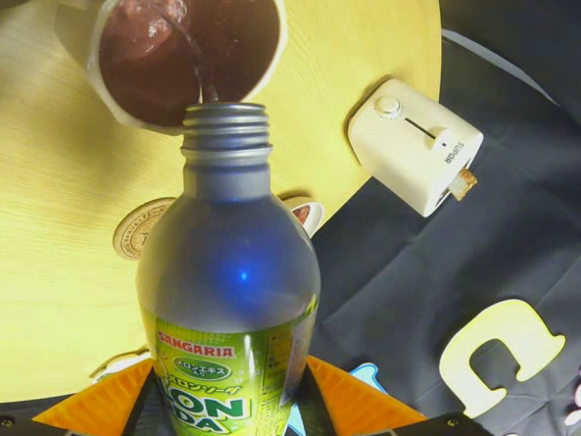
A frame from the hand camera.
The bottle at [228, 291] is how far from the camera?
8.2cm
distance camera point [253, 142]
8.7cm
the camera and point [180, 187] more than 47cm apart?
no
